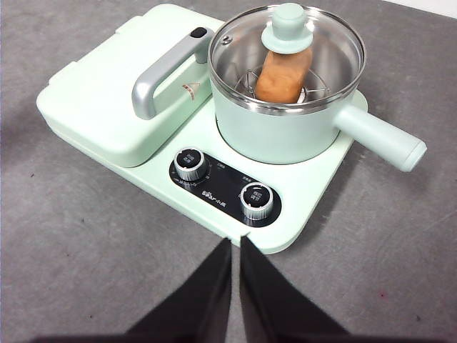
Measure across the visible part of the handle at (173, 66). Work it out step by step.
True size ≈ 13.3 cm
Opposite edges: (134, 109), (210, 29)
Apparent size = √((210 - 134)² + (109 - 29)²) = 110 px
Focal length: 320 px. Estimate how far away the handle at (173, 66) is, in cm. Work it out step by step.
Distance = focal length × true size / apparent size = 320 × 13.3 / 110 = 38.7 cm
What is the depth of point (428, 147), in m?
0.43
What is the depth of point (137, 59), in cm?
41.6
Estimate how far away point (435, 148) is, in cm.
42.7
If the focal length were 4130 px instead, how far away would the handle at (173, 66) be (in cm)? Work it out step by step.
Distance = focal length × true size / apparent size = 4130 × 13.3 / 110 = 499.4 cm
